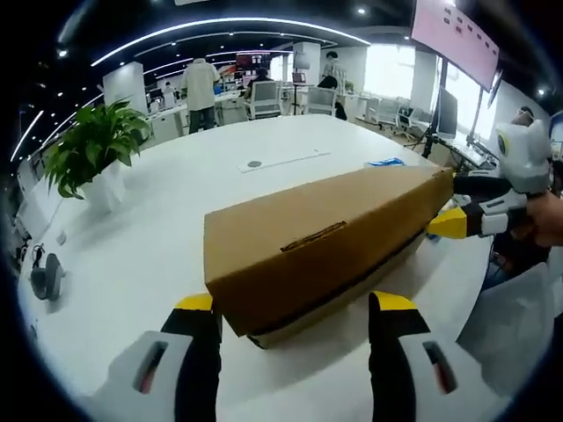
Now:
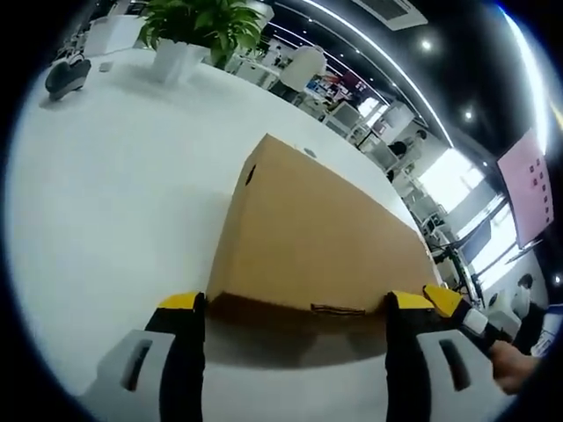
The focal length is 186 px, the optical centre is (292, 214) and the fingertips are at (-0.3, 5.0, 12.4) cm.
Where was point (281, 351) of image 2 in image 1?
[324, 341]
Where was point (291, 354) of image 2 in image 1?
[333, 337]
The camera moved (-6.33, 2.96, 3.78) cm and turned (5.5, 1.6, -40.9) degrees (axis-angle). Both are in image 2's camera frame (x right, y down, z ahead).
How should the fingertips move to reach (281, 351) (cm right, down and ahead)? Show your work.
In image 1: (324, 341)
Lens distortion: too large to triangulate
Depth by eye ≈ 13.3 cm
Right of the camera ≈ -0.9 cm
Down from the camera ≈ 12.3 cm
Offset = (right, down, depth) - fingertips = (-0.9, 12.3, 13.3) - (-0.3, 5.0, 12.4) = (-0.6, 7.3, 0.9) cm
Between the fingers? no
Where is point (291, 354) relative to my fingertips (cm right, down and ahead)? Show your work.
In image 1: (333, 337)
Lens distortion: too large to triangulate
Depth by eye ≈ 13.4 cm
Right of the camera ≈ -0.1 cm
Down from the camera ≈ 12.8 cm
Offset = (right, down, depth) - fingertips = (-0.1, 12.8, 13.4) - (-0.3, 5.0, 12.4) = (0.2, 7.8, 1.0) cm
Between the fingers? no
